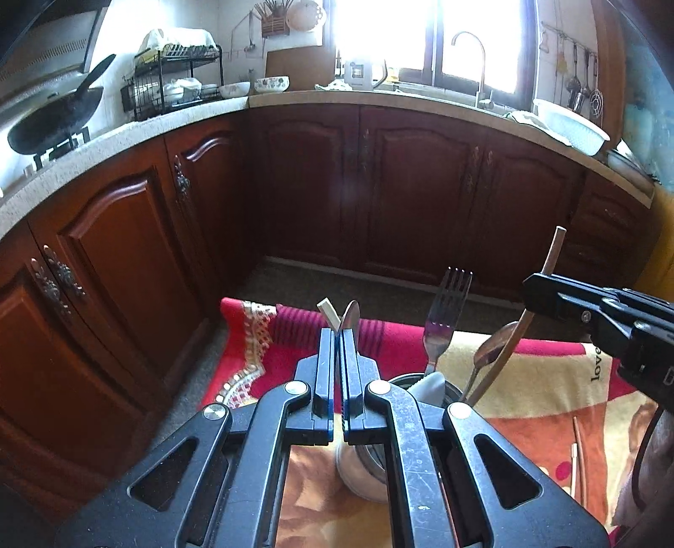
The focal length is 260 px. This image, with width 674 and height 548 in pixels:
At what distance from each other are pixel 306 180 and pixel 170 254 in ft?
1.749

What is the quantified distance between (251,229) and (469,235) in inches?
33.75

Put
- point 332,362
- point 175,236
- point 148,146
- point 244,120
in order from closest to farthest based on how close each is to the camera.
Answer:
1. point 332,362
2. point 148,146
3. point 175,236
4. point 244,120

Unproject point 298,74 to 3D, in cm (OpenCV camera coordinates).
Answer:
(-17.8, -103.9, 103.5)

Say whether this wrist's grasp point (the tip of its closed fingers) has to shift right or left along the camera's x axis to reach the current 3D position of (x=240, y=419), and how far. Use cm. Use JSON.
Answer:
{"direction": "left", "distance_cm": 2.9}

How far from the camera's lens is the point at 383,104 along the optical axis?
646mm

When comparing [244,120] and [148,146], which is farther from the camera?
[244,120]

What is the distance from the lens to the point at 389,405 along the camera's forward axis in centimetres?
7.1

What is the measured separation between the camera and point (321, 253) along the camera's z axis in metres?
1.109

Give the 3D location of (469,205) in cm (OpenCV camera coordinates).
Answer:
(46.9, -24.5, 78.3)

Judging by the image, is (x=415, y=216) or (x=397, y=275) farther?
(x=397, y=275)

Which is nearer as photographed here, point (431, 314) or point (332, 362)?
point (332, 362)

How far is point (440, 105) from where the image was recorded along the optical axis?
0.595 meters

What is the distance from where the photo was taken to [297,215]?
1.003 metres

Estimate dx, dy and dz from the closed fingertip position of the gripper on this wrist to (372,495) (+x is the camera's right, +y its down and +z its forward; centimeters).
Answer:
(3.2, 14.6, 2.6)

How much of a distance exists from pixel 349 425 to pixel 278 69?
60.13 inches

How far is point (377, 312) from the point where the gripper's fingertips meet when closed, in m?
0.903

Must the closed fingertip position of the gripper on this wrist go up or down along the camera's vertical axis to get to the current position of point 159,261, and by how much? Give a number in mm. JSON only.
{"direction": "up", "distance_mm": 74}

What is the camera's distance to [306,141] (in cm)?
79.7

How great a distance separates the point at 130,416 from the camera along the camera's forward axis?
470mm

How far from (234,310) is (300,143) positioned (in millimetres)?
702

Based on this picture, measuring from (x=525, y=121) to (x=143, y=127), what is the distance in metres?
1.048

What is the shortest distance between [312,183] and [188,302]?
1.935ft

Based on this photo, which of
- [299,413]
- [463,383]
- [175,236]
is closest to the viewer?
[299,413]

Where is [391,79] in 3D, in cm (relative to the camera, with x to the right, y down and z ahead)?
(28.9, -98.8, 100.5)

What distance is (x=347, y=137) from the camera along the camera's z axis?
2.484 feet

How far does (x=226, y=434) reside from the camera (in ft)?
0.198
